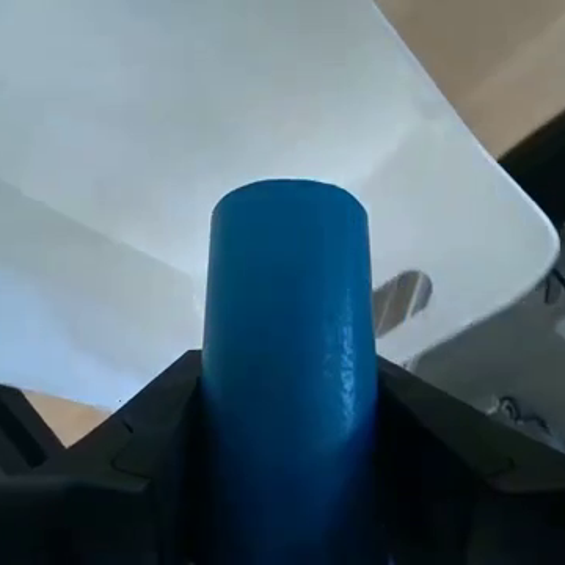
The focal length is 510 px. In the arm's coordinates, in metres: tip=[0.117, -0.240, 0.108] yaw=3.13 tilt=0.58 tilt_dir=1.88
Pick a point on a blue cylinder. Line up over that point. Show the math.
Blue cylinder: pixel (289, 383)
Where the gripper would land: (189, 98)
Error right in the image ≈ -0.004 m
Error up in the image ≈ 0.030 m, ignoring height (the point only appears below the landing spot because of the viewpoint)
Image right, in the arm's axes = (cos(yaw), sin(yaw)) = (cos(3.13), sin(3.13)) = (-1.000, 0.012)
Image up, in the arm's axes = (-sin(yaw), cos(yaw)) = (-0.012, -1.000)
Move = error right × image right + error up × image up = -0.004 × (-1.000, 0.012) + 0.030 × (-0.012, -1.000) = (0.004, -0.030) m
Target = tip + move = (0.117, -0.240) + (0.004, -0.030) = (0.121, -0.270) m
Length of the move = √(0.004² + (-0.030)²) = 0.030 m
Lined up to begin with (within 0.02 m)? 0.030 ≥ 0.02, so no
